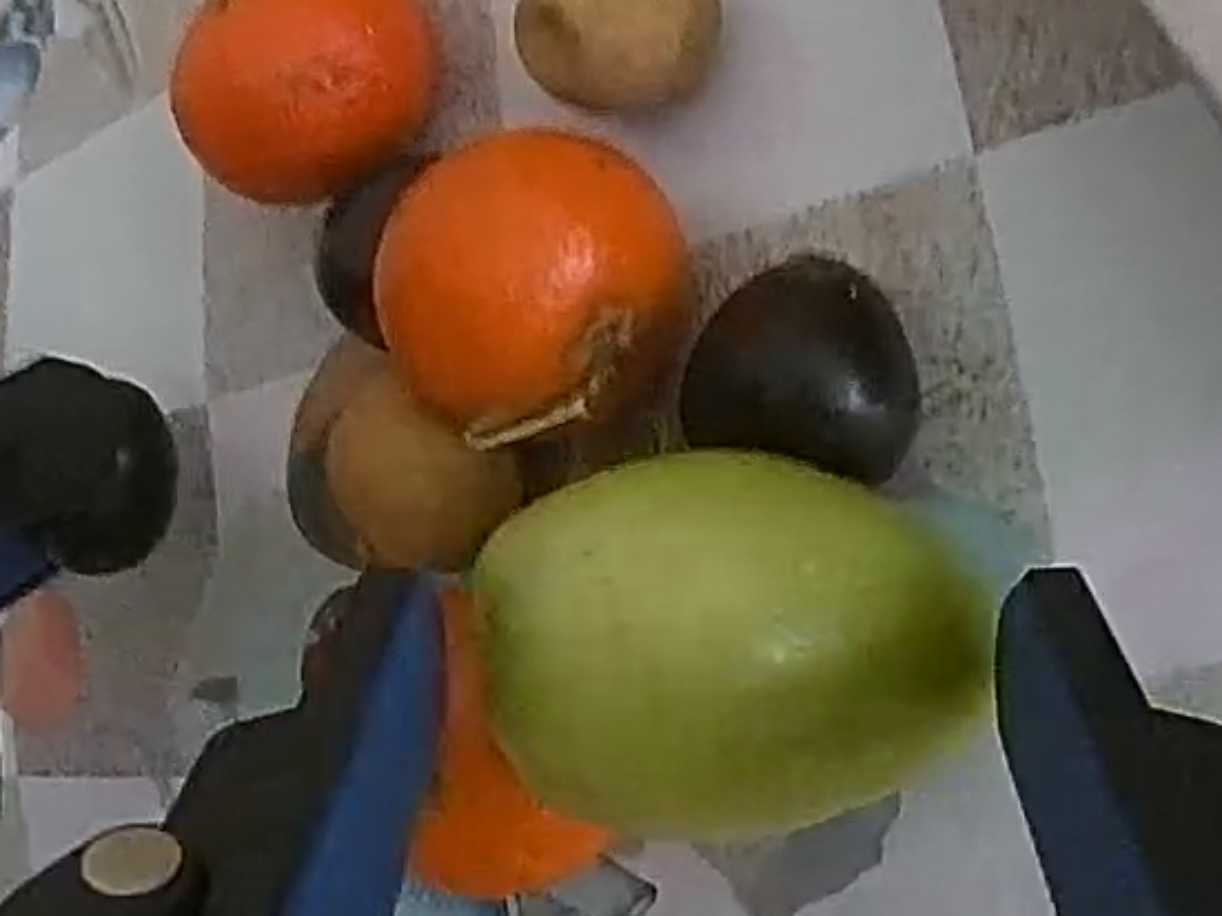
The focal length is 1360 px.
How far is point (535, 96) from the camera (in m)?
0.19
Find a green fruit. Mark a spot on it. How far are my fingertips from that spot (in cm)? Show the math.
Where the fingertips would meet: pixel (721, 630), depth ≈ 12.9 cm
Green fruit: pixel (721, 646), depth ≈ 10.8 cm
Forward = object depth − fingertip depth = 10.8 − 12.9 = -2.1 cm
Right of the fingertips ≈ 0.0 cm
Down from the fingertips ≈ -0.5 cm
Distance = √(forward² + right² + down²) = √((-2.1)² + 0.0² + (-0.5)²) = 2.2 cm
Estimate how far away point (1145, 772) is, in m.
0.08
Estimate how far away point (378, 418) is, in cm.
16.5
